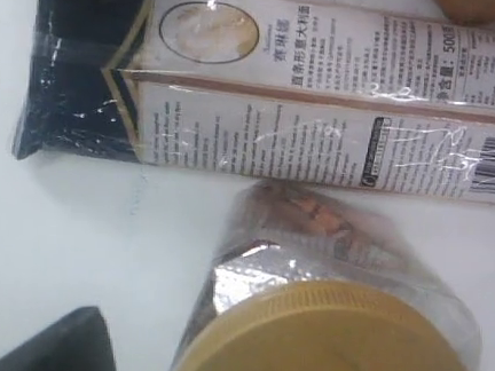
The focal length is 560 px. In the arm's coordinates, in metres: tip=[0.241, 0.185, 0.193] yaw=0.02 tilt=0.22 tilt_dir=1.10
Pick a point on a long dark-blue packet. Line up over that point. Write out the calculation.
Long dark-blue packet: at (309, 96)
Where the gripper would land: (321, 293)
Gap right in the image ≈ 0.007 m, after correcting for the viewing angle (in raw pixels, the point is left of the landing spot)
Gap up in the image ≈ 0.053 m
Image right, in the arm's axes = (cos(yaw), sin(yaw)) = (cos(0.02), sin(0.02)) = (1.000, 0.020)
Image up, in the arm's axes = (-sin(yaw), cos(yaw)) = (-0.020, 1.000)
Move = gap right × image right + gap up × image up = 0.007 × (1.000, 0.020) + 0.053 × (-0.020, 1.000) = (0.006, 0.053) m
New position = tip + move = (0.241, 0.185) + (0.006, 0.053) = (0.247, 0.238) m
Length of the move = √(0.006² + 0.053²) = 0.053 m
Lined up already (within 0.02 m)? 0.053 ≥ 0.02, so no
